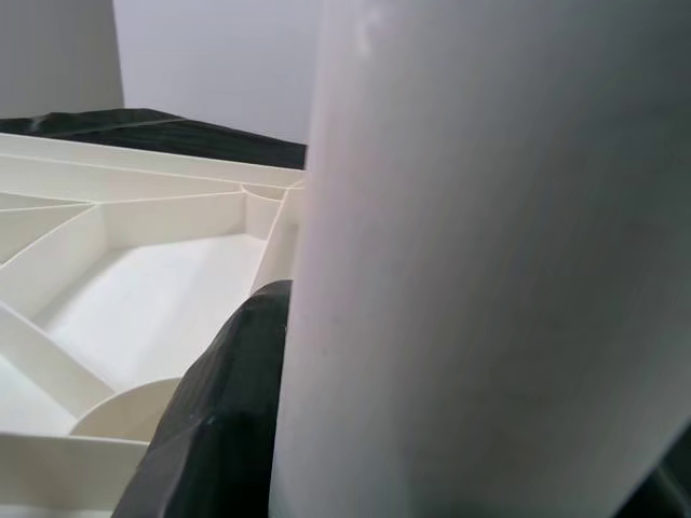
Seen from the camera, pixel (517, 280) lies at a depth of 4.8 centimetres.
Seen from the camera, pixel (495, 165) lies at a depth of 4.4 centimetres.
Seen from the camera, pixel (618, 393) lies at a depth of 5.3 centimetres.
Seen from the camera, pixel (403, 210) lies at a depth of 4.7 centimetres.
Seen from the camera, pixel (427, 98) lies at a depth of 4.3 centimetres.
